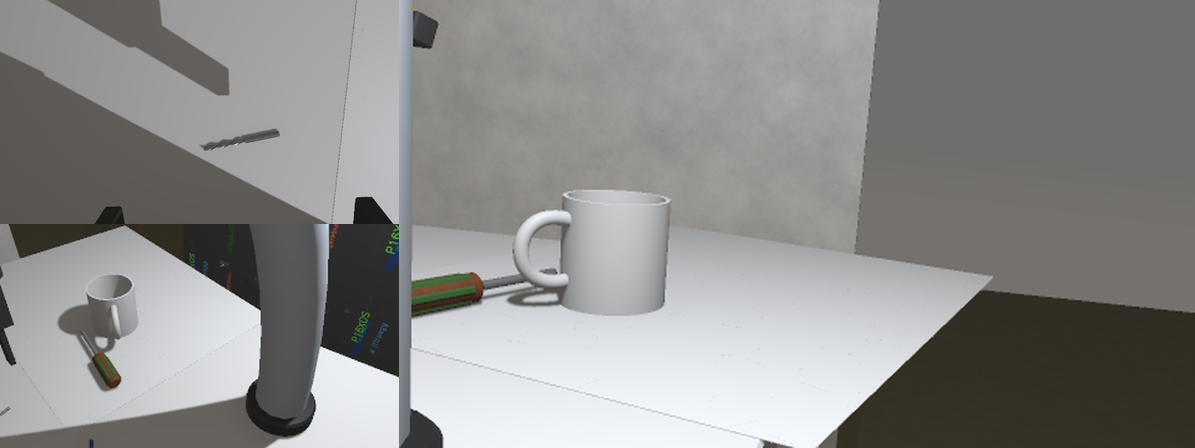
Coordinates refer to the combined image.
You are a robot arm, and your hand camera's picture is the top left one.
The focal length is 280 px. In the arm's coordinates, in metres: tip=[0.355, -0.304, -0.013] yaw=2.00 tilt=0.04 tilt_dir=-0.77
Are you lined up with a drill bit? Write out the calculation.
Drill bit: at (245, 140)
Going straight down, the gripper lands at: (239, 136)
Error right in the picture ≈ 0.004 m
Error up in the picture ≈ -0.001 m
Picture right, in the arm's axes = (cos(yaw), sin(yaw)) = (cos(2.00), sin(2.00)) = (-0.416, 0.909)
Picture up, in the arm's axes = (-sin(yaw), cos(yaw)) = (-0.909, -0.416)
Move = error right · picture right + error up · picture up = 0.004 · (-0.416, 0.909) + (-0.001) · (-0.909, -0.416) = (-0.001, 0.004) m
Goal = tip + move = (0.355, -0.304) + (-0.001, 0.004) = (0.354, -0.300) m
Length of the move = √((-0.001)² + 0.004²) = 0.004 m
Lined up (within 0.02 m)? 0.004 < 0.02, so yes
